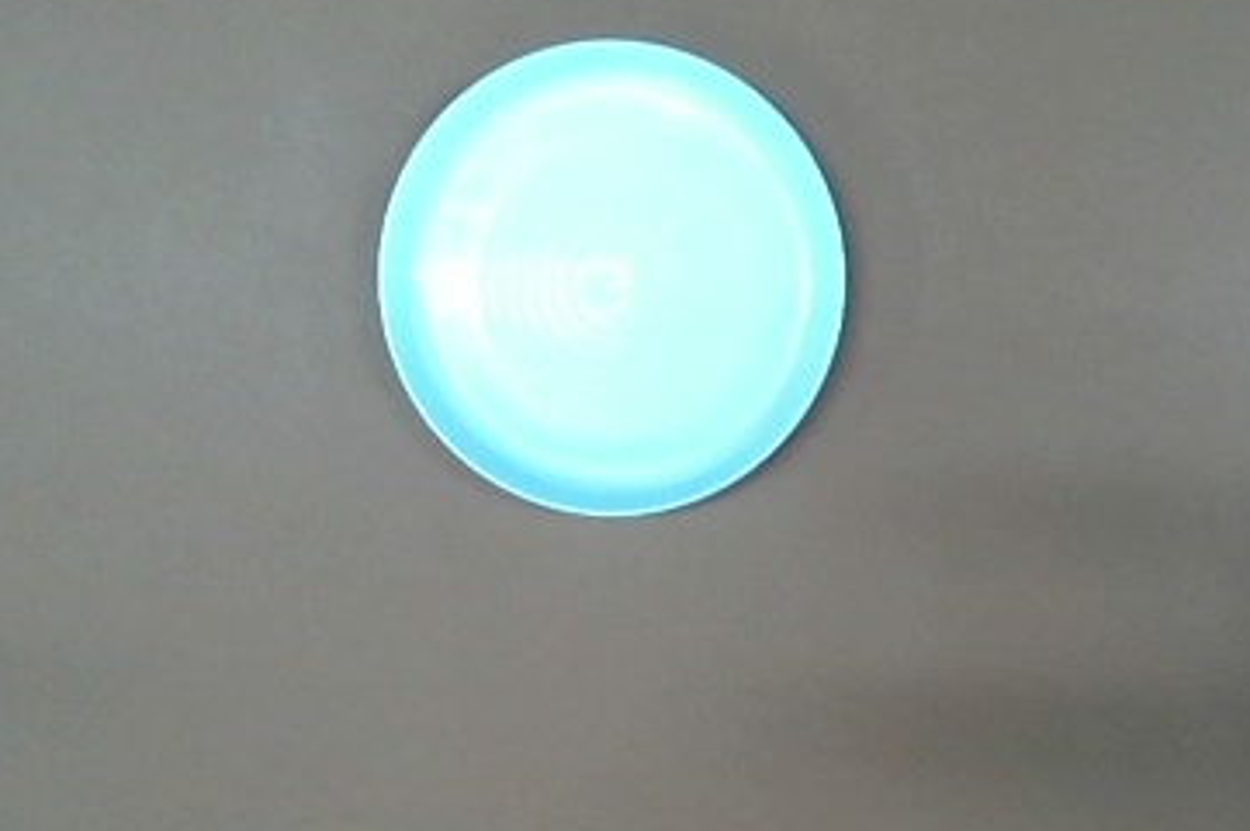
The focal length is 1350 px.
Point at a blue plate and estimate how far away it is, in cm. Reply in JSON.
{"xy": [614, 275], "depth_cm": 54.2}
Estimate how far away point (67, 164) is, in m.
0.546
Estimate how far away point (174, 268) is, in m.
0.552
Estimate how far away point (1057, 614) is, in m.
0.566
